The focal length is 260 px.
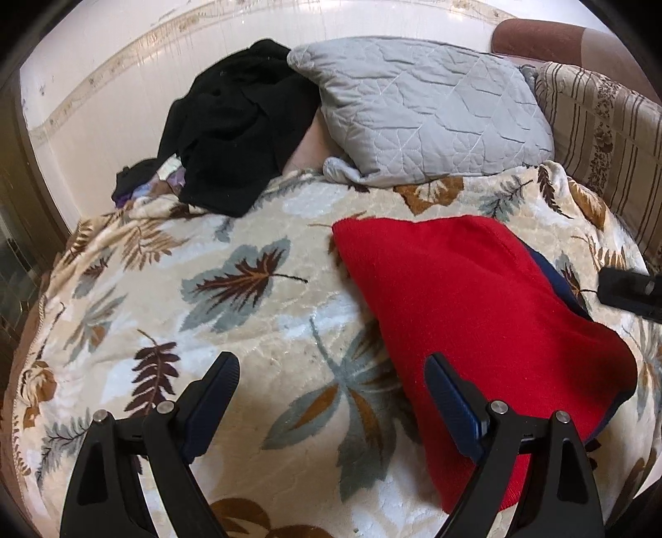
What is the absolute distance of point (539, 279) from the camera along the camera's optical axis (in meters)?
0.173

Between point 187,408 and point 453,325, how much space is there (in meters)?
0.149

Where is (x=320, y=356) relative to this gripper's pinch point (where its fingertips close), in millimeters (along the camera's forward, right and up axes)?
(72, -7, -24)

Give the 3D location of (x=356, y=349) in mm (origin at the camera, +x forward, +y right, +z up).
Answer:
(205, 22, -53)

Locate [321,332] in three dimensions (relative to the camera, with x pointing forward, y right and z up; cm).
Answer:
(21.8, -0.8, -4.1)

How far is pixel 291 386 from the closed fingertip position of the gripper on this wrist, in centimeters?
7.7

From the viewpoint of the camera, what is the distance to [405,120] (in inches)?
12.89

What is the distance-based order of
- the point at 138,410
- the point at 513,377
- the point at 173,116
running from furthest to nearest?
the point at 173,116, the point at 138,410, the point at 513,377

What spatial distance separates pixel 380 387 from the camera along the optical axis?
180mm

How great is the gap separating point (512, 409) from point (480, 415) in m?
0.013

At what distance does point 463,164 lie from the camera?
1.164ft

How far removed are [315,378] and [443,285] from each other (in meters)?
0.120

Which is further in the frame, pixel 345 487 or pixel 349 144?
pixel 349 144

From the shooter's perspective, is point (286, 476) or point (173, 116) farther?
point (173, 116)

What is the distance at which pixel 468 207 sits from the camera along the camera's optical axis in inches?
12.72

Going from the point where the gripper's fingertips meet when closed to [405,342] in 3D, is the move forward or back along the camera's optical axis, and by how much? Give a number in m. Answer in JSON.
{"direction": "forward", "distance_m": 0.025}

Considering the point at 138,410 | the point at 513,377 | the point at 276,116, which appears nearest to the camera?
the point at 513,377

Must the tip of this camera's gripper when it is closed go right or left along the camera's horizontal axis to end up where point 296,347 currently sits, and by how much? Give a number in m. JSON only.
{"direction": "left", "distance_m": 0.028}

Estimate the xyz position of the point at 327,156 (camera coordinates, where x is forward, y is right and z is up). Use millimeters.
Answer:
(456, -5, 255)

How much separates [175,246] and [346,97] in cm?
36.7

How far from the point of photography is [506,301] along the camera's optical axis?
6.03 inches

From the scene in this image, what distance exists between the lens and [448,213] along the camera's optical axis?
31.7 centimetres

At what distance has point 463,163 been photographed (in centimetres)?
35.3

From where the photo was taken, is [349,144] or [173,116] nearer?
[349,144]

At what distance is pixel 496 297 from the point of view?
0.156 meters

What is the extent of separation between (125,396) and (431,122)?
554 millimetres

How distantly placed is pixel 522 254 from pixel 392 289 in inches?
5.68
